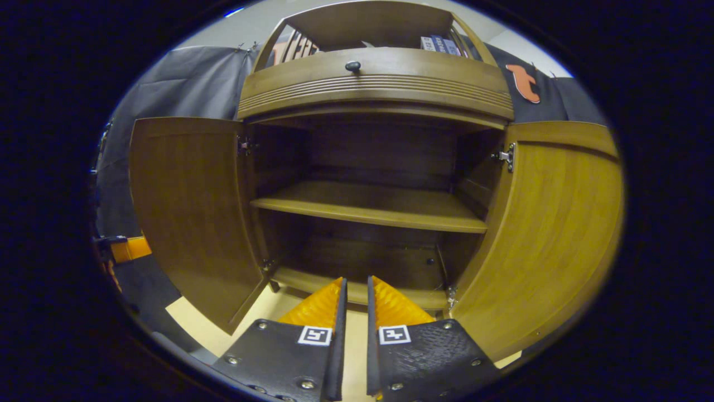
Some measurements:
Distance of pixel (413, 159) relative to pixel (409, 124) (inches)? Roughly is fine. 4
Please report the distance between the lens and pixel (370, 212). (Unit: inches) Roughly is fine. 13
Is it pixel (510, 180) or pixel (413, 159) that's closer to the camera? pixel (510, 180)
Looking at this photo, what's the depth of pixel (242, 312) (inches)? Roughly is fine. 11
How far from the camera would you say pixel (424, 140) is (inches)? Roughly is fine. 17
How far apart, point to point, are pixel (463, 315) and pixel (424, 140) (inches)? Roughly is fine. 19
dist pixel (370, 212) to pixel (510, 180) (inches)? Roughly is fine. 10
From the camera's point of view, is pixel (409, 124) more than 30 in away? No.
